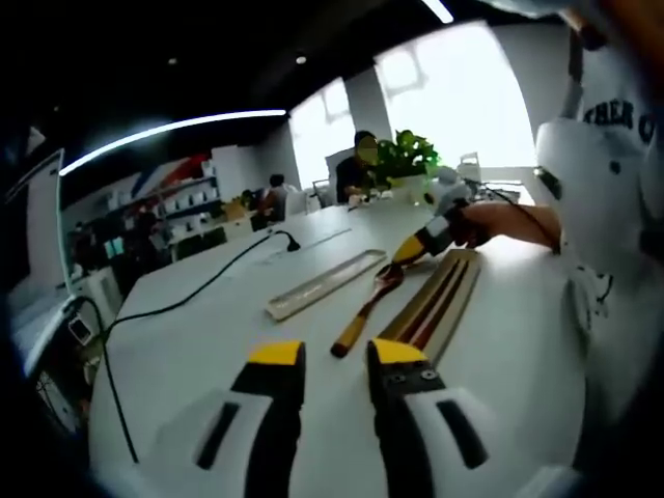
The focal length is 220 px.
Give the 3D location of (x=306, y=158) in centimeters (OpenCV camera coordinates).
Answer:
(-64.4, -177.9, 406.0)

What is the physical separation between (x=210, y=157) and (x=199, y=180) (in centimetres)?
70.6

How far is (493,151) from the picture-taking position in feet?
5.725

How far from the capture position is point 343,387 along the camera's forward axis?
0.147 meters

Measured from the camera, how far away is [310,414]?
0.124m

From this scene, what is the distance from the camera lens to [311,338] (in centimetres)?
21.7

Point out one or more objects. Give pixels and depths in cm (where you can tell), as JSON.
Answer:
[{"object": "black cable", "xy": [178, 304]}, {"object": "white worktop", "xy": [208, 342], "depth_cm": 22.4}, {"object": "wooden spoon", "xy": [365, 311], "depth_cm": 23.7}, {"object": "case lid", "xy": [324, 284], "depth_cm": 34.1}, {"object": "long cutlery case", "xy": [436, 311], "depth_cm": 20.5}]

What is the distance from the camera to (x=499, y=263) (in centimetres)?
27.2

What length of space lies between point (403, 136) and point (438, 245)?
0.796 m

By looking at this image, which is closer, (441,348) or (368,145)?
(441,348)

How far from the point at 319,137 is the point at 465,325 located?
4.062 m

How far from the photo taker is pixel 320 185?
91.12 inches

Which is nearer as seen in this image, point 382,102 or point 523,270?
point 523,270

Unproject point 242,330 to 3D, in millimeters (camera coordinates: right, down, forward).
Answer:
(-126, 109, 248)

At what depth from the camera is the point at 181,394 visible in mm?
135

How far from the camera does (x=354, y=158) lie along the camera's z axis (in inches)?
70.92

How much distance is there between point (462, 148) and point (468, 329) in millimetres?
2555

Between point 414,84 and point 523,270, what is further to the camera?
point 414,84
